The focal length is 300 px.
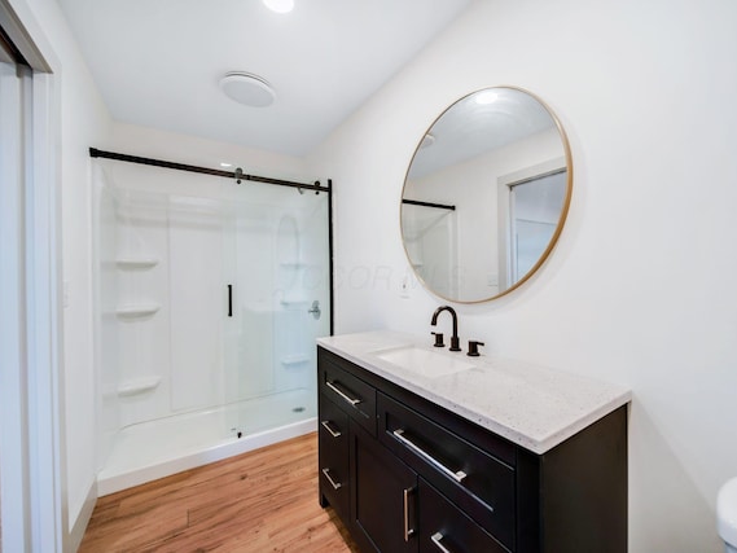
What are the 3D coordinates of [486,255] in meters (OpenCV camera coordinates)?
(0.54, -0.09, 1.33)

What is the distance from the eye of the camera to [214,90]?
2066 millimetres

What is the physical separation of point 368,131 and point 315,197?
785mm

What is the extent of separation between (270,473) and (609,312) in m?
2.10

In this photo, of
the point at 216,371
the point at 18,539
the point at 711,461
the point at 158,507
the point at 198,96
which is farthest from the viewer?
the point at 216,371

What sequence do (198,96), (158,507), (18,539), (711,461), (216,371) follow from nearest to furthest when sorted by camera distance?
(711,461), (18,539), (158,507), (198,96), (216,371)

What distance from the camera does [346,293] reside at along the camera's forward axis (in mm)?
2481

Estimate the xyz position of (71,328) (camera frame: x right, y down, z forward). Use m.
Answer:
(-1.45, 0.26, 1.55)

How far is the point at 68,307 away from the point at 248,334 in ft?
4.02

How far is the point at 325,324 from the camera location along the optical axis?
8.76ft

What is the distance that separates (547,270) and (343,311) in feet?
5.54

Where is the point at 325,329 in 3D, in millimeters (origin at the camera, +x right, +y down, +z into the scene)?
(-369, 472, 2673)

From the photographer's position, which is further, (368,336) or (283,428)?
(283,428)

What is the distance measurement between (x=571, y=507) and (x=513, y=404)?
257mm

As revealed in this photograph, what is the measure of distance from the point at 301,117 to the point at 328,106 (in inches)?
10.9

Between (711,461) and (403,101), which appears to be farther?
(403,101)

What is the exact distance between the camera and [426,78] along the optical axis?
1.64 m

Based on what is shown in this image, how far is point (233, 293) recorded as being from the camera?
2603mm

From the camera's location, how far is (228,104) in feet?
7.32

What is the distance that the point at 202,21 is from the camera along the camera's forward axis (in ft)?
4.93

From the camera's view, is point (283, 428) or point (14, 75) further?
point (283, 428)

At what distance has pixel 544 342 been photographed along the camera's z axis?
1.12 metres

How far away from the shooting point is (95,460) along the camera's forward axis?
1840 millimetres
